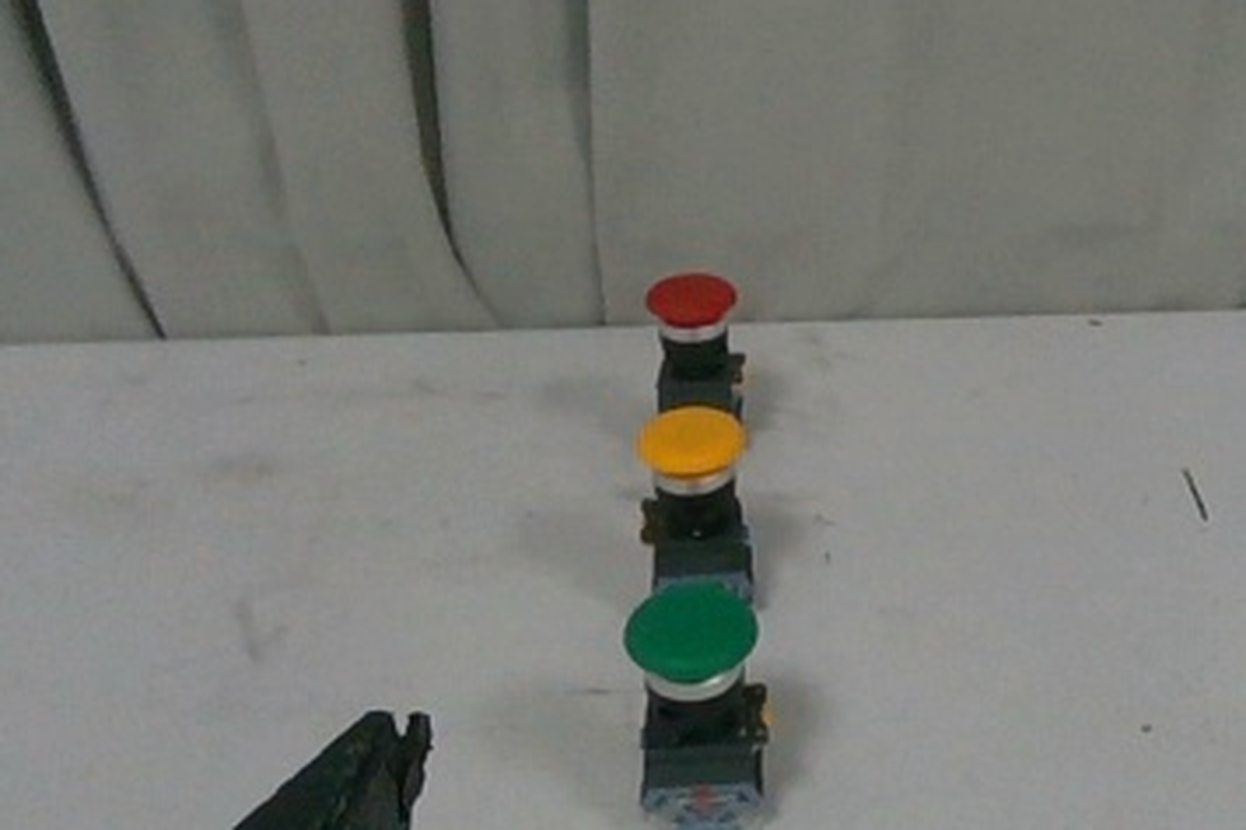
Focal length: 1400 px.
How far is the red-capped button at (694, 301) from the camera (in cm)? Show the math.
True span ≈ 3.8 cm
Endpoints: (645, 301), (736, 301)
Span in the image = 736 - 645 = 91 px
Distance from the camera = focal length * true span / span in the image = 1400 * 3.8 / 91 = 58.5 cm
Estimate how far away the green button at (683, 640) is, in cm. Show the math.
True span ≈ 3.4 cm
Endpoints: (650, 675), (731, 593)
Span in the image = sqrt((731 - 650)^2 + (675 - 593)^2) = 115 px
Distance from the camera = focal length * true span / span in the image = 1400 * 3.4 / 115 = 41.4 cm
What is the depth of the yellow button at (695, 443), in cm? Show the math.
True span ≈ 3.5 cm
Endpoints: (642, 443), (743, 443)
Span in the image = 743 - 642 = 101 px
Distance from the camera = focal length * true span / span in the image = 1400 * 3.5 / 101 = 48.5 cm
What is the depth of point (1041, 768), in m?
0.45
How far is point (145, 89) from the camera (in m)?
0.62
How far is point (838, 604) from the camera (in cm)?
52.9
